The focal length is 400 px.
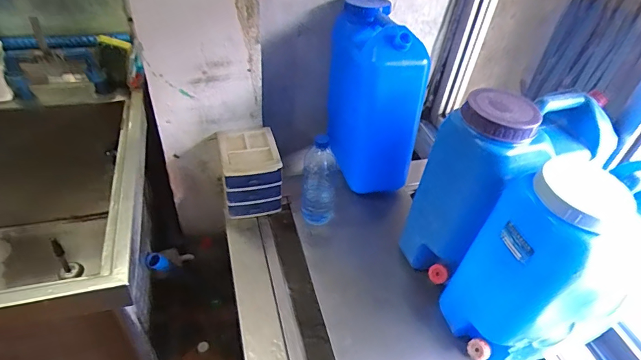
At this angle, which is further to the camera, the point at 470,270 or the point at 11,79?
the point at 11,79

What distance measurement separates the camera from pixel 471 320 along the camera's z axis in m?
0.77

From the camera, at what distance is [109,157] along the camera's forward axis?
3.562 ft

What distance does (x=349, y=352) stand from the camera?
79.9cm

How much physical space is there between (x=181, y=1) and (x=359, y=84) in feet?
1.37

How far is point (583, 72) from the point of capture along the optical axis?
1.27 meters

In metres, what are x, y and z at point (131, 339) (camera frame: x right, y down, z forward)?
(-0.341, 0.288, 0.729)

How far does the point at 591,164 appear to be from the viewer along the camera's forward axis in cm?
75.5

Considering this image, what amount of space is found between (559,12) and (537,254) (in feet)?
3.54

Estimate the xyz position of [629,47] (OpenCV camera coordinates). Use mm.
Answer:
(859, -369, 1127)

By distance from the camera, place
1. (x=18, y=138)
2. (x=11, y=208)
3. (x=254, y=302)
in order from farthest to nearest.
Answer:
(x=11, y=208)
(x=18, y=138)
(x=254, y=302)

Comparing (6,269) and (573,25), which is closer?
(6,269)

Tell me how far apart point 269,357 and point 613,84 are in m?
1.21

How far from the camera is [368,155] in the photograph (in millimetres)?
1057

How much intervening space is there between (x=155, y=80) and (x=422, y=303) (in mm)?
770

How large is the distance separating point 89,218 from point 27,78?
44.3 centimetres

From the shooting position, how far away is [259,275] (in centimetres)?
91.9

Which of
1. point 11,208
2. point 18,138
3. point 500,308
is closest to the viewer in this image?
point 500,308

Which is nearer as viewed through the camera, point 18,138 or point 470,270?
point 470,270

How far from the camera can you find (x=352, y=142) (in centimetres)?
104.1

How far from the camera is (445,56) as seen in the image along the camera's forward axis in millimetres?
1297

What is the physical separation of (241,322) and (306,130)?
77.1 cm

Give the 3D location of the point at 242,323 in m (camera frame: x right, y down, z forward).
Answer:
(-0.161, 0.295, 0.833)
